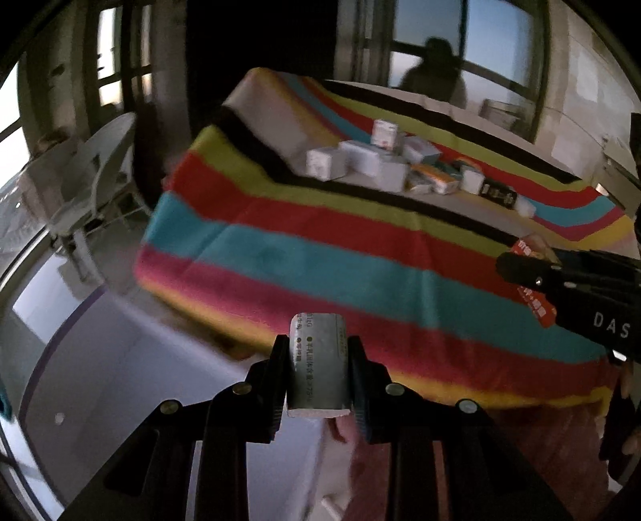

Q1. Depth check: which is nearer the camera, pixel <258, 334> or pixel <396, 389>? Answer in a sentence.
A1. From the camera's viewpoint, the closer of pixel <258, 334> and pixel <396, 389> is pixel <396, 389>.

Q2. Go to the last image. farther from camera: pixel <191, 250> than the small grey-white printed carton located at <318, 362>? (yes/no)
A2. yes

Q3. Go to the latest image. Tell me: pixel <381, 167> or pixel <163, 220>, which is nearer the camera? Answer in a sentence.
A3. Comparing how far pixel <381, 167> and pixel <163, 220> are from the camera, the nearer is pixel <163, 220>.

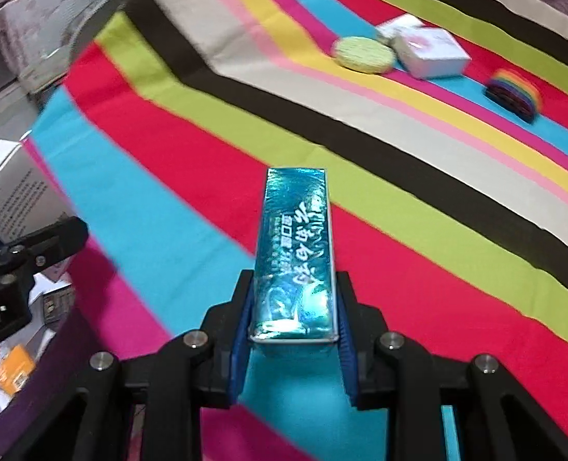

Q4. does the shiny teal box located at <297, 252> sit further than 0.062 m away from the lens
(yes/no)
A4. yes

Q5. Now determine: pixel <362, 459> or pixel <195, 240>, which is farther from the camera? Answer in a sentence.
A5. Of pixel <362, 459> and pixel <195, 240>, the one farther from the camera is pixel <195, 240>.

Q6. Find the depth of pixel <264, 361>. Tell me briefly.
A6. Looking through the camera, pixel <264, 361> is about 0.148 m away.

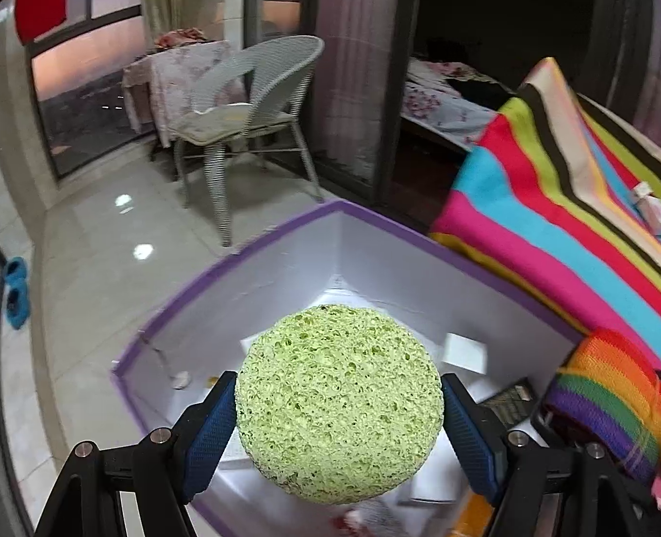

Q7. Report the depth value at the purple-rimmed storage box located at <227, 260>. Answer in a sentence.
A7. The photo places the purple-rimmed storage box located at <227, 260> at a depth of 0.207 m.

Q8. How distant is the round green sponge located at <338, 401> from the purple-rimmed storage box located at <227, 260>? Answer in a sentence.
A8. The distance separating the purple-rimmed storage box located at <227, 260> and the round green sponge located at <338, 401> is roughly 0.145 m.

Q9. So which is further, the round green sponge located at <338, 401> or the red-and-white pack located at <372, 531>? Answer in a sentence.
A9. Ranking the round green sponge located at <338, 401> and the red-and-white pack located at <372, 531> by depth, the farther comes out as the red-and-white pack.

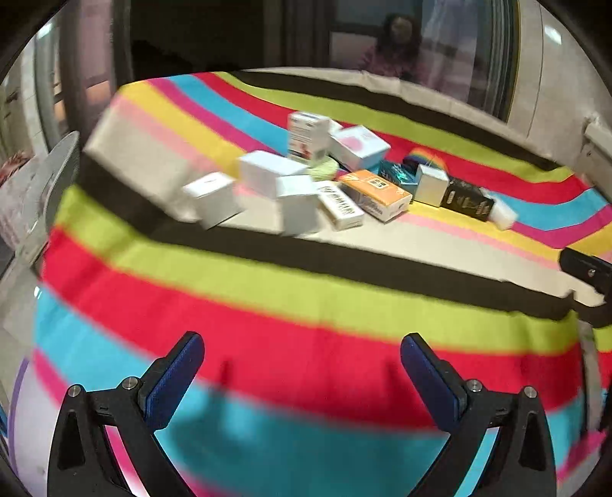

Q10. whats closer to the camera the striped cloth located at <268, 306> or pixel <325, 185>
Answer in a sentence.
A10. In the depth comparison of the striped cloth located at <268, 306> and pixel <325, 185>, the closer one is the striped cloth located at <268, 306>.

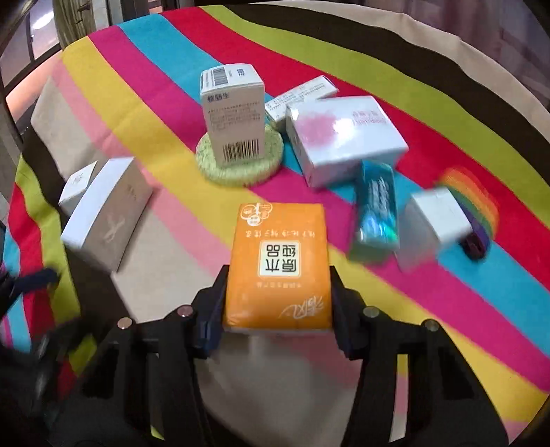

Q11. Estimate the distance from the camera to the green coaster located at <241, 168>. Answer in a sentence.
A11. In this image, the depth of the green coaster located at <241, 168> is roughly 0.164 m.

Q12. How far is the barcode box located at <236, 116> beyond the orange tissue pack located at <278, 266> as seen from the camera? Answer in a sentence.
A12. Measured from the camera, the barcode box located at <236, 116> sits behind the orange tissue pack located at <278, 266> by 0.026 m.

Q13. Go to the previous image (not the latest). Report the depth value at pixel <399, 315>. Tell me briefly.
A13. Along the camera's viewing axis, pixel <399, 315> is 0.162 m out.

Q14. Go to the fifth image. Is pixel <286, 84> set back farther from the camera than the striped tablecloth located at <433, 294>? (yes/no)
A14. yes

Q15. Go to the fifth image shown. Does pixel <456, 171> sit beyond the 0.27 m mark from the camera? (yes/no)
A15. no

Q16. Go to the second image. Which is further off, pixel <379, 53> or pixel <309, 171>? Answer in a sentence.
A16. Depth comparison of pixel <379, 53> and pixel <309, 171>: the farther is pixel <379, 53>.

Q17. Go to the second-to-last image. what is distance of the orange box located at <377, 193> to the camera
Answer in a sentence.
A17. The estimated depth of the orange box located at <377, 193> from the camera is 0.231 m.

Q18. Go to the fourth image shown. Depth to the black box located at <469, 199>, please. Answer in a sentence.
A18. The distance from the camera to the black box located at <469, 199> is 0.255 m.

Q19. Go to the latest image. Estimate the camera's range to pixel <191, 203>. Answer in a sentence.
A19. Relative to the camera, pixel <191, 203> sits at a depth of 0.163 m.

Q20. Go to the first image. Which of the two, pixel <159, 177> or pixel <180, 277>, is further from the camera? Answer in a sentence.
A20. Ranking pixel <159, 177> and pixel <180, 277> by depth, the farther comes out as pixel <159, 177>.

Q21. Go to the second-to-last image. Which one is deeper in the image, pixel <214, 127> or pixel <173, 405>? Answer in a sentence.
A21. Checking pixel <173, 405> against pixel <214, 127>, the farther from the camera turns out to be pixel <214, 127>.

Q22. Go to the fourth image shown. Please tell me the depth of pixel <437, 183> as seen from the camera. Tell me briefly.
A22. Pixel <437, 183> appears at a camera distance of 0.253 m.

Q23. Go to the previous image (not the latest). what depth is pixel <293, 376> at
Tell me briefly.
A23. The camera's distance to pixel <293, 376> comes out to 0.131 m.

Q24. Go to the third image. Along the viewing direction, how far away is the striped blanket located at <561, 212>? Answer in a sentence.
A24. The camera is separated from the striped blanket located at <561, 212> by 0.241 m.

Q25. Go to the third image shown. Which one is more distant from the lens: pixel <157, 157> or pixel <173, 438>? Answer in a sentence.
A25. Of the two, pixel <157, 157> and pixel <173, 438>, the farther is pixel <157, 157>.

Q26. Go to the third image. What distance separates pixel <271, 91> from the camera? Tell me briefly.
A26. Pixel <271, 91> appears at a camera distance of 0.770 m.

